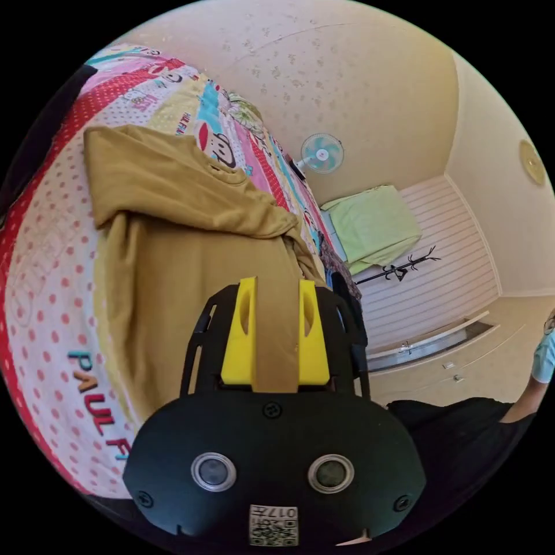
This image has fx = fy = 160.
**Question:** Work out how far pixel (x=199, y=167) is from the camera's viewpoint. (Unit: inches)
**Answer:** 7.8

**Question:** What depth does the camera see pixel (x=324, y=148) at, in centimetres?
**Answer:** 89.6

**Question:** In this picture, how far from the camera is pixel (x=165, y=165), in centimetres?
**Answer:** 13.4

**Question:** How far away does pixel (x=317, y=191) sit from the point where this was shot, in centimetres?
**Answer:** 165.5

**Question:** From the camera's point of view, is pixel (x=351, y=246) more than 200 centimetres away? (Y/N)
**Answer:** N.

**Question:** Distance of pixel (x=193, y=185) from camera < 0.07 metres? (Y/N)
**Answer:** N.

